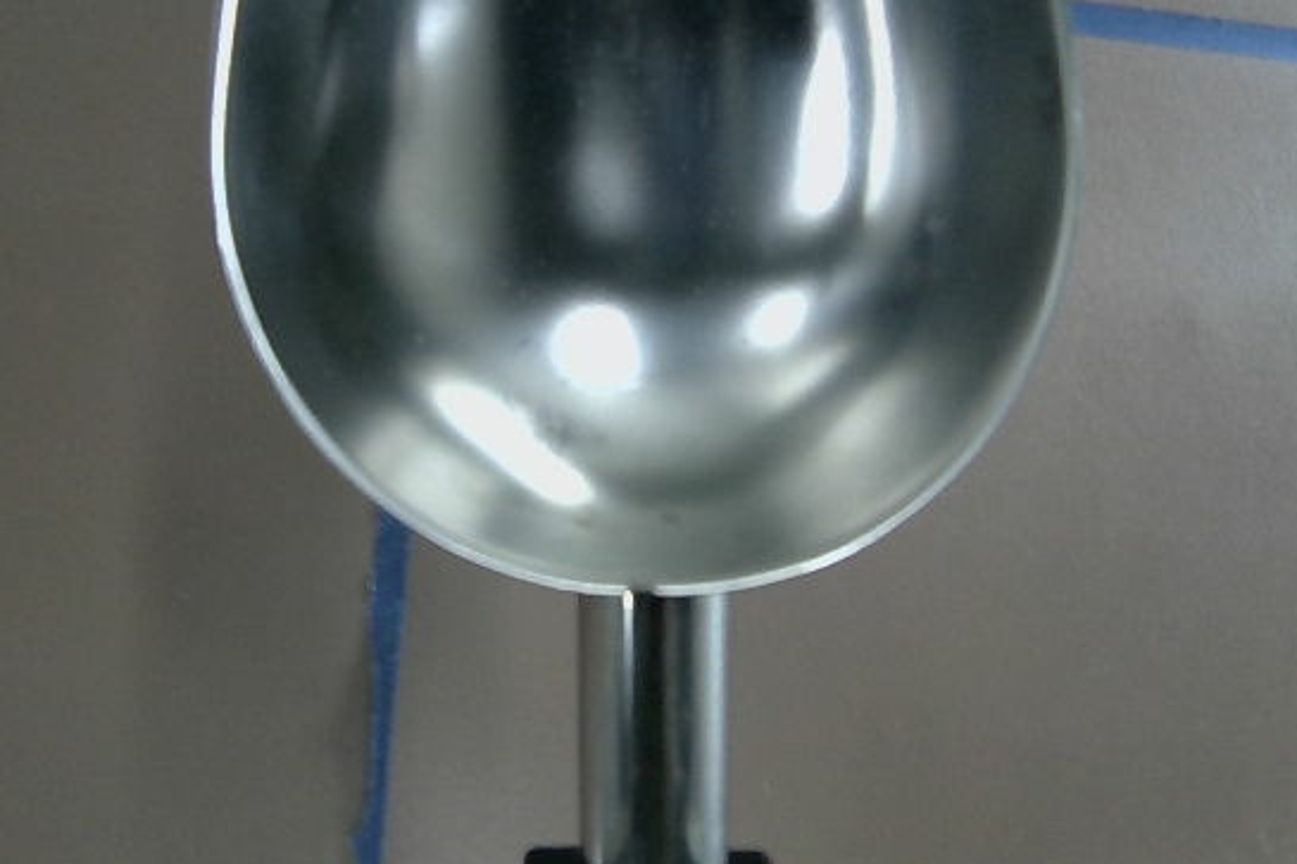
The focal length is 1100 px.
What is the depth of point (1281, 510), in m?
0.367
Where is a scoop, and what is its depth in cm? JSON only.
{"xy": [643, 139], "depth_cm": 13.5}
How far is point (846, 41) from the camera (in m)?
0.138
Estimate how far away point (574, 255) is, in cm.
13.5
